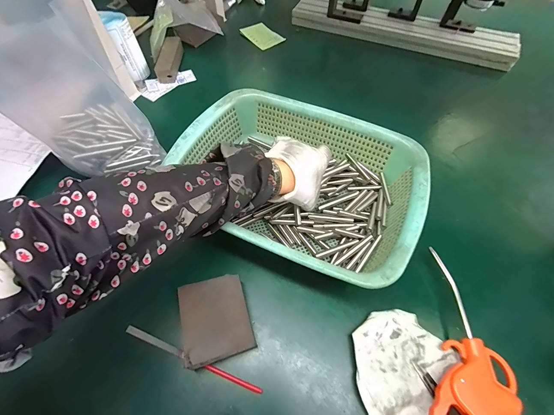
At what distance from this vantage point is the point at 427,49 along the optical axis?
598mm

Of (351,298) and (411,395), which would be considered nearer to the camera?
(411,395)

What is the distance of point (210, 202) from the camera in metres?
0.240

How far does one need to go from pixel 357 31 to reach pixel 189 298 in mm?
671

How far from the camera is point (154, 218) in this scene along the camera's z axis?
209mm

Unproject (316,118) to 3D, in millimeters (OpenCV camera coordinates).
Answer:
(57, -128, 386)

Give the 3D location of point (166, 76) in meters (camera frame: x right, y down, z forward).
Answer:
(-0.224, -0.266, 0.542)

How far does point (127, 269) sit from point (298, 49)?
2.007 feet

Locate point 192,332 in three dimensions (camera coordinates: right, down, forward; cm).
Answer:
(-8.5, 12.6, 26.9)

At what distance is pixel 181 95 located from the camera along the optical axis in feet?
1.791

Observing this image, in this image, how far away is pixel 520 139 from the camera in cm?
58.7

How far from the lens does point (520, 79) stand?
1.944 ft

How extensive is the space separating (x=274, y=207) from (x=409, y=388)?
240 mm

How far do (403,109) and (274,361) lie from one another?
27.16 inches

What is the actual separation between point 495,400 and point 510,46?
0.661m

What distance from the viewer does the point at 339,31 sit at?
24.91 inches

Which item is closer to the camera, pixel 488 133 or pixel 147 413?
pixel 147 413

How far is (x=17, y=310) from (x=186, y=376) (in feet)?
0.579

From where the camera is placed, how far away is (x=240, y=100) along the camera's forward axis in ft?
1.300

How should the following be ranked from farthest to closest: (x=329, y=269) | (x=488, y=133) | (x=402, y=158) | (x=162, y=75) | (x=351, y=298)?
(x=488, y=133), (x=162, y=75), (x=402, y=158), (x=351, y=298), (x=329, y=269)

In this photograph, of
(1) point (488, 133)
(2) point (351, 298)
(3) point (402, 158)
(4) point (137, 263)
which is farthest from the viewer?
(1) point (488, 133)

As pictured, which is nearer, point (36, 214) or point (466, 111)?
point (36, 214)

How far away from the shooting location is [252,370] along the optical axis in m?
0.278
